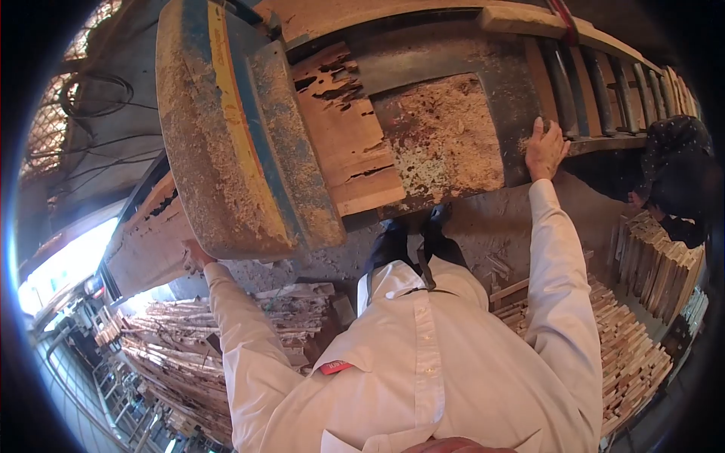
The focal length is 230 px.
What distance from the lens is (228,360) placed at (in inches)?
11.62

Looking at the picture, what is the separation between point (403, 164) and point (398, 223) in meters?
0.82

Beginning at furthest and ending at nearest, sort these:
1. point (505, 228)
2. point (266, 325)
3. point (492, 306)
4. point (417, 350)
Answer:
point (492, 306)
point (505, 228)
point (266, 325)
point (417, 350)

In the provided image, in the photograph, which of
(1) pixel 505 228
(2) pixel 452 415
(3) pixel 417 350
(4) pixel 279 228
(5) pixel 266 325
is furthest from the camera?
(1) pixel 505 228

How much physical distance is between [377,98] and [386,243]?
640mm

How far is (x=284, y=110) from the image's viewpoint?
0.30 metres

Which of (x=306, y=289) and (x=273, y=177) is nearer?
(x=273, y=177)

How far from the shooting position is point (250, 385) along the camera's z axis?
24.0 centimetres

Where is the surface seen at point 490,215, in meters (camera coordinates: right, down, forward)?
(0.800, -0.146, 1.375)

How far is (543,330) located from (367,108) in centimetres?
47.8

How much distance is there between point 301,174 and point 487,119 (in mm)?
396

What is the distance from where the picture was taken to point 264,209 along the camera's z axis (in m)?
0.27

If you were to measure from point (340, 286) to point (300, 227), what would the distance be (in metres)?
1.60

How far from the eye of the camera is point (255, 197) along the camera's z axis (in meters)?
0.26

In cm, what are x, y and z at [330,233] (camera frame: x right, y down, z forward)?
(-6.2, -0.8, 36.7)

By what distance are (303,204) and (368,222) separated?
7.86 inches

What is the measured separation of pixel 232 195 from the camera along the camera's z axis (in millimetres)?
214

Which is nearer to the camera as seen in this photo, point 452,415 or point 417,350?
point 452,415

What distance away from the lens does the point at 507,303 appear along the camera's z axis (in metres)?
1.55

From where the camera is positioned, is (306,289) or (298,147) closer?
(298,147)

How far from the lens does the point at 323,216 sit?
0.36m

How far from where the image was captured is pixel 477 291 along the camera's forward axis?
570 mm

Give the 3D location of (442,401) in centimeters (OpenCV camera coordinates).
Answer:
(7.0, 15.8, 17.4)
